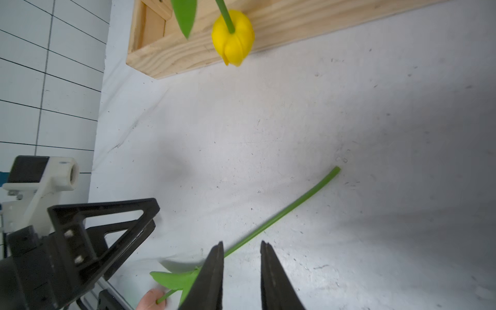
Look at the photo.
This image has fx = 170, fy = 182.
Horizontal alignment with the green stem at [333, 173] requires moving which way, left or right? right
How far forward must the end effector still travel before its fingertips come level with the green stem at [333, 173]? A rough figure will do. roughly 66 mm
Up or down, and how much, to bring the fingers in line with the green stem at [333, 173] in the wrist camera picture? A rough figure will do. up 7 mm
